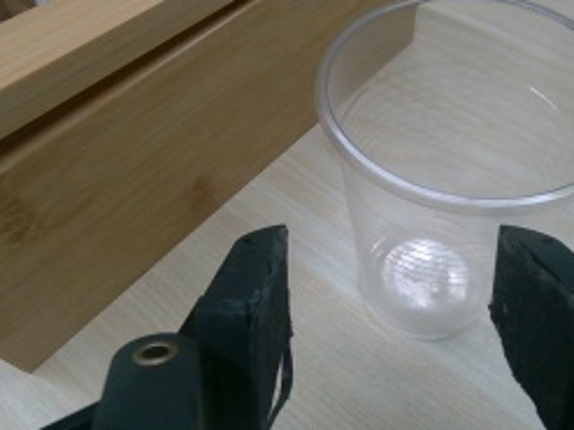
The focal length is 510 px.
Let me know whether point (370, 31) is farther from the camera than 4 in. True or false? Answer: true
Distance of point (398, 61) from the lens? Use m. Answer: 0.130
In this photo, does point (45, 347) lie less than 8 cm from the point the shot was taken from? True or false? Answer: false
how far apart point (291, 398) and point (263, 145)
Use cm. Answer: 10.2
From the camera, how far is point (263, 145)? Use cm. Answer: 21.4
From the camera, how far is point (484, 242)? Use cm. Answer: 9.2
